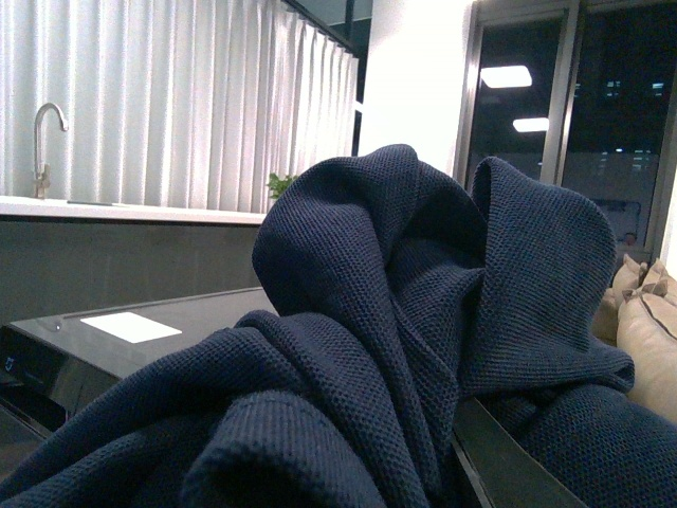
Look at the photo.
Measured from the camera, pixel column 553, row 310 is 8.9 centimetres away.
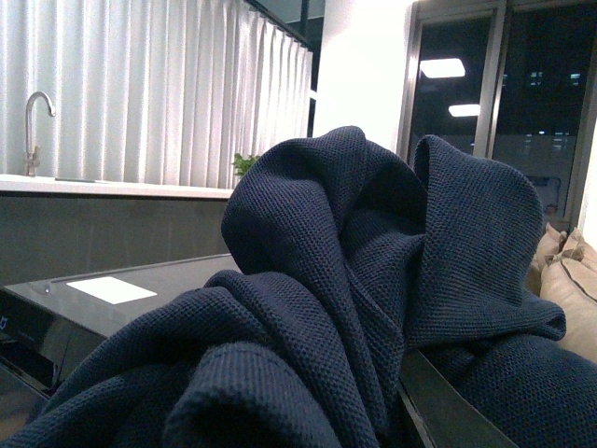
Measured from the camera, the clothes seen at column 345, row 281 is 7.4 centimetres away.
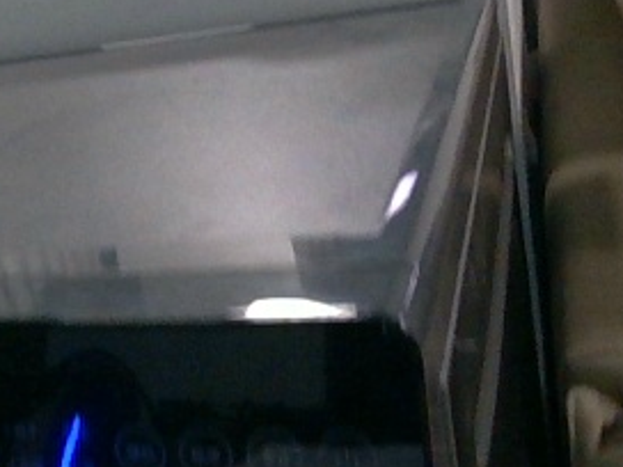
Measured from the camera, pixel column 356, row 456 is 29.0 centimetres away.
